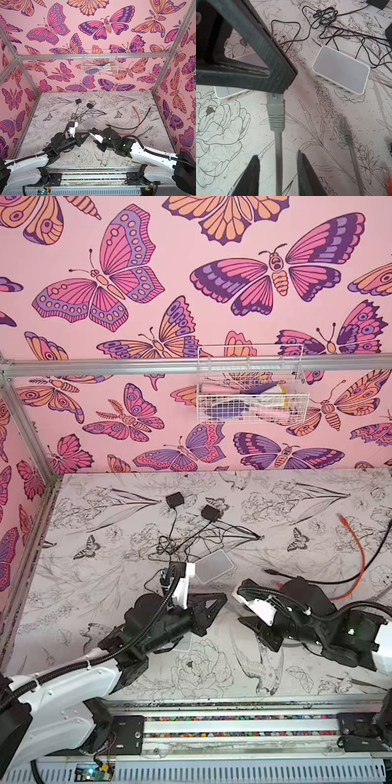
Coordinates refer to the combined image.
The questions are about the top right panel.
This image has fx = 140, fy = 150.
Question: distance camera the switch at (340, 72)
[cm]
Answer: Approx. 26.1 cm

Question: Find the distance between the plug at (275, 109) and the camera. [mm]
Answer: Approx. 98 mm

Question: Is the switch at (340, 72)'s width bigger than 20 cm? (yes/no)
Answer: No

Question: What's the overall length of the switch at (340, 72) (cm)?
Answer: Approx. 10.3 cm

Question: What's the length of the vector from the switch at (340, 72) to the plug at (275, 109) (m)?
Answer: Approx. 0.207 m

